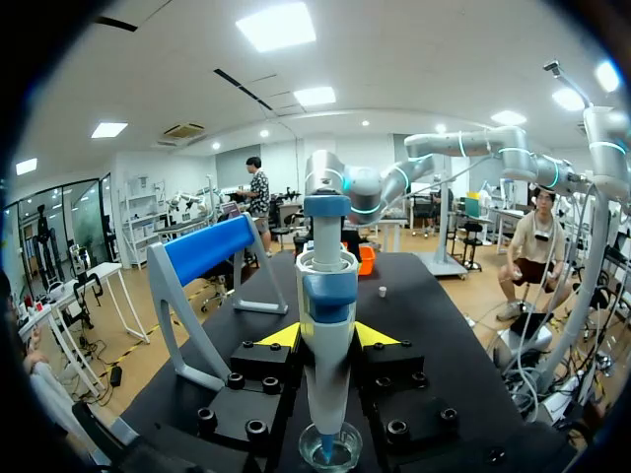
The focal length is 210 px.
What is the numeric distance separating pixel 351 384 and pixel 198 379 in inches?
11.25

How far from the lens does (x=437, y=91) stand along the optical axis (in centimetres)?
224.4

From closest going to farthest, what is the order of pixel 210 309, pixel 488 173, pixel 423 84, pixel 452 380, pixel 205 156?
pixel 452 380
pixel 210 309
pixel 423 84
pixel 488 173
pixel 205 156

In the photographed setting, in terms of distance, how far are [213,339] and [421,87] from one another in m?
3.628

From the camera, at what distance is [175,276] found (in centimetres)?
23.2

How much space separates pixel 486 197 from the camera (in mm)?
3206

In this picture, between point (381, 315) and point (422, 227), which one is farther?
point (422, 227)

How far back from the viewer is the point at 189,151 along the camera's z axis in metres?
4.294

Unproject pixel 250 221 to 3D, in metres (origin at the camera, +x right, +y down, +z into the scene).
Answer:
(-0.178, -0.061, 0.480)

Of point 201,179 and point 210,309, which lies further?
point 201,179

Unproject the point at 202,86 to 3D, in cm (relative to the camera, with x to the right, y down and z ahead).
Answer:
(-156.3, -205.0, 173.0)

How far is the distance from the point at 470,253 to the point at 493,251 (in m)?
1.024

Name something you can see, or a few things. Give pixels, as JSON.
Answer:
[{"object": "beaker", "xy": [331, 447]}]

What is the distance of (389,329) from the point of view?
0.447 metres

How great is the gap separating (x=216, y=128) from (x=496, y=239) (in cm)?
651.5

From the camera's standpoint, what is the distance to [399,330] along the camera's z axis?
17.25 inches

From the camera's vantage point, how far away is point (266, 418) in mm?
51

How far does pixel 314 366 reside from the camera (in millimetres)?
97
